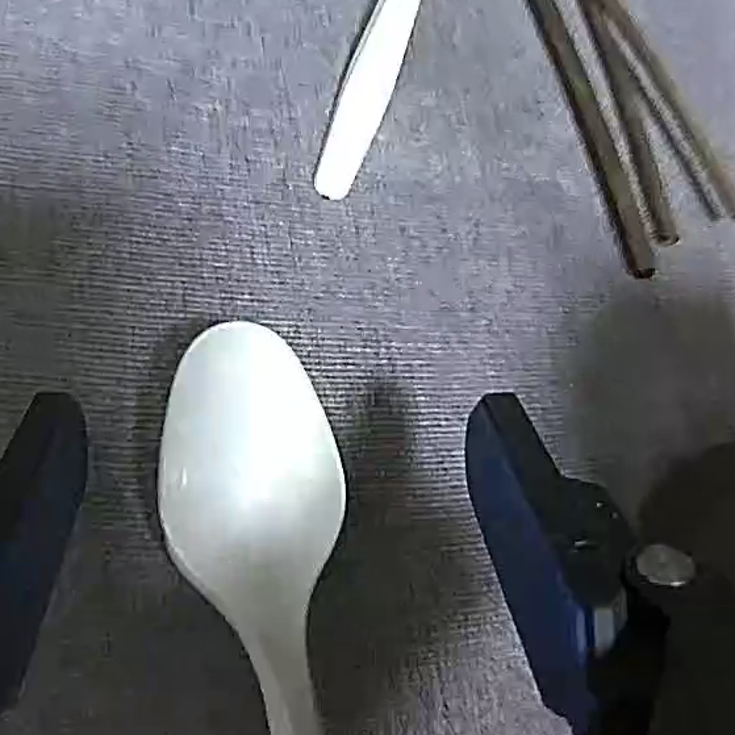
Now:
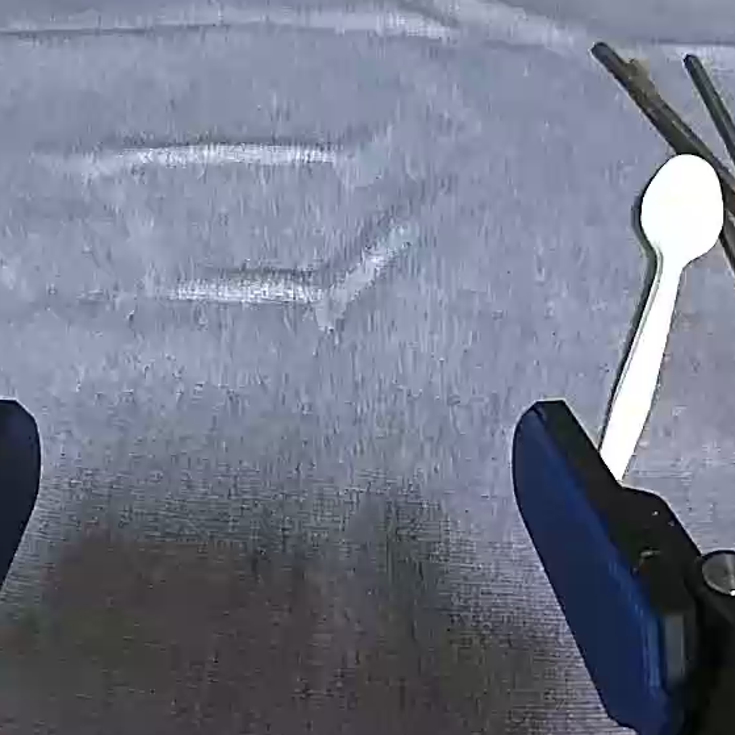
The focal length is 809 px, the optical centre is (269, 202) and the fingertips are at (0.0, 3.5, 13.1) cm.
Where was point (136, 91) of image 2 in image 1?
out of view
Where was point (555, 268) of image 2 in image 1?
out of view
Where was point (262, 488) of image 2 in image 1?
out of view
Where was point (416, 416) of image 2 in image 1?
[82, 83]
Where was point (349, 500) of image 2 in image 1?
out of view
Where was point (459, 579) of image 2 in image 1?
[134, 306]
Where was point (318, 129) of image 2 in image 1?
out of view
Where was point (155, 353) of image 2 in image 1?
out of view
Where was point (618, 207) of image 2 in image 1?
out of view
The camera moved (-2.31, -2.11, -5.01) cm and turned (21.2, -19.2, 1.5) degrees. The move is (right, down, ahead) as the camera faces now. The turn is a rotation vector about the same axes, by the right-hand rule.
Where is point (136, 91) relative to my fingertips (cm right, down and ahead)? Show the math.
In image 1: out of view, so can't triangulate
Depth by eye ≈ 34.6 cm
Right of the camera = (x − centre x) × depth / focal length = (136 − 269) × 34.6 / 809 = -5.7 cm
Down from the camera = (y − centre y) × depth / focal length = (91 − 202) × 34.6 / 809 = -4.7 cm
Offset = (right, down, depth) − fingertips = (-5.7, -4.7, 34.6) − (0.0, 3.5, 13.1) = (-5.7, -8.2, 21.5) cm
Between the fingers? no
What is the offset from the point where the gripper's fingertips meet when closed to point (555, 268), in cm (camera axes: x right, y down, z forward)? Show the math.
In image 1: out of view, so can't triangulate
Depth by eye ≈ 25.9 cm
Right of the camera ≈ 9.6 cm
Down from the camera ≈ 2.2 cm
Offset = (right, down, depth) − fingertips = (9.6, 2.2, 25.9) − (0.0, 3.5, 13.1) = (9.6, -1.3, 12.8) cm
Between the fingers? no
